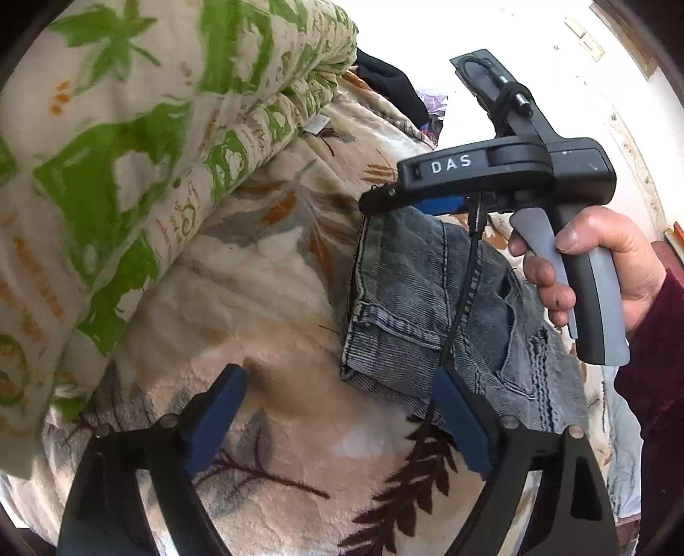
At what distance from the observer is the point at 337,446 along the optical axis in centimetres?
11.8

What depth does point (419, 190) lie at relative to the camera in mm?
125

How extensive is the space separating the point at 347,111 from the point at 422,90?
23.4 cm

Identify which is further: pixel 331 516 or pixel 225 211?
pixel 225 211

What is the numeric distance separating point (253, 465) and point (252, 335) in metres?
0.06

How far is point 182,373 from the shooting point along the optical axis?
107 millimetres

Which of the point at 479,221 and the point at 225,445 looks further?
the point at 479,221

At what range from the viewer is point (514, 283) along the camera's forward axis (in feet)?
0.70

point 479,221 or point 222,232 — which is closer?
point 479,221

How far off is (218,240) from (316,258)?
0.07 meters

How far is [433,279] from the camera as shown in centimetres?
17.0

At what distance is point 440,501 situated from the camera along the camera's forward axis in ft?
0.41

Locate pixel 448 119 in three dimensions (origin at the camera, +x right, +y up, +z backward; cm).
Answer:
(20.6, 32.3, -37.6)

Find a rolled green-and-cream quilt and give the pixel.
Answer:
(128, 150)

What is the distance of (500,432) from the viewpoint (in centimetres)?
6.4

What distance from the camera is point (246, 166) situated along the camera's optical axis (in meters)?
0.15

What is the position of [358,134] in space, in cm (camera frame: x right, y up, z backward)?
(3.1, 23.6, -33.9)

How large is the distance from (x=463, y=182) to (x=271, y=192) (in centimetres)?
14.1
